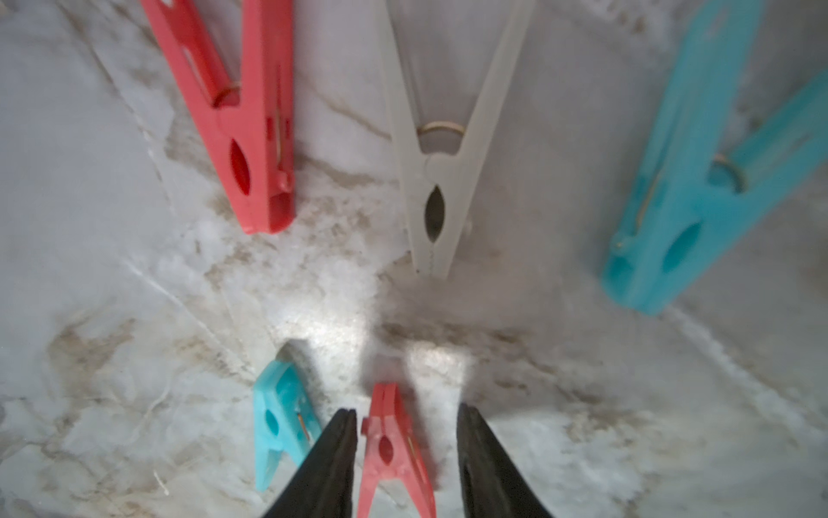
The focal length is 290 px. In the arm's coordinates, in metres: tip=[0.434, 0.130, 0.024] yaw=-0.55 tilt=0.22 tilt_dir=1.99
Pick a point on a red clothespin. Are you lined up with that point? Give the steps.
Red clothespin: at (393, 452)
Where the gripper would land: (410, 423)
Error right in the image ≈ -0.005 m
Error up in the image ≈ -0.010 m
Image right, in the arm's axes = (cos(yaw), sin(yaw)) = (cos(-0.55), sin(-0.55)) = (0.853, -0.523)
Image up, in the arm's axes = (-sin(yaw), cos(yaw)) = (0.523, 0.853)
Move = error right × image right + error up × image up = -0.005 × (0.853, -0.523) + (-0.010) × (0.523, 0.853) = (-0.009, -0.006) m
New position = tip + move = (0.434, 0.130) + (-0.009, -0.006) = (0.425, 0.124) m
Distance to move = √((-0.009)² + (-0.006)²) = 0.011 m
Lined up (within 0.02 m)? 0.011 < 0.02, so yes
